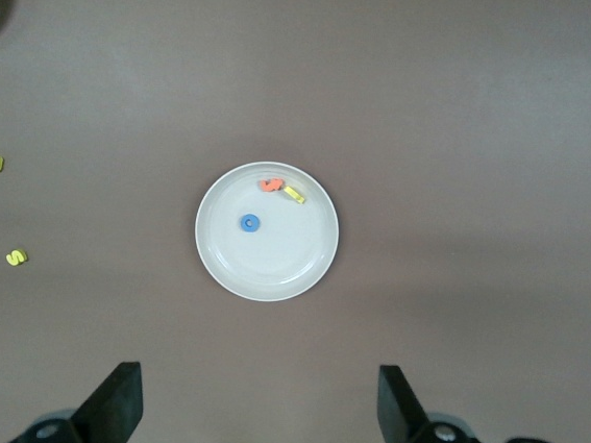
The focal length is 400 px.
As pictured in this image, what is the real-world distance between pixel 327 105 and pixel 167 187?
0.252 metres

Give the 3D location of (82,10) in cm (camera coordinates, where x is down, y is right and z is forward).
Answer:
(-28.0, -28.3, 53.1)

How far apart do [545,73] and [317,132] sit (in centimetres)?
31.4

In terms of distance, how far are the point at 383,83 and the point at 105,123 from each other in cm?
38.5

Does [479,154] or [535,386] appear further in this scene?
[535,386]

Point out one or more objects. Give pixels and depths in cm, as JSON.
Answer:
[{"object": "beige plate", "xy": [267, 272], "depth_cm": 59.0}]

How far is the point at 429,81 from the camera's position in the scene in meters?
0.543

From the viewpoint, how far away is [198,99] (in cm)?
55.0

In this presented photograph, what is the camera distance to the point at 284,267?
0.588 metres

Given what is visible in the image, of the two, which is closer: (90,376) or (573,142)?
(573,142)

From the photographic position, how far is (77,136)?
1.840 ft

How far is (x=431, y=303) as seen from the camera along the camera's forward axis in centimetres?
60.2

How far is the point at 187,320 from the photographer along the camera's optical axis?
0.612m

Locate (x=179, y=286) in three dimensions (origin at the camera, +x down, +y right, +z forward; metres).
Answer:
(0.097, -0.174, 0.602)

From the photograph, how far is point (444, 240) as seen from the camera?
22.99 inches

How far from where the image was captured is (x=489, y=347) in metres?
0.614

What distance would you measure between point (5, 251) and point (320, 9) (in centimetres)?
57.1

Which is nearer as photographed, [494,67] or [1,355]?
[494,67]
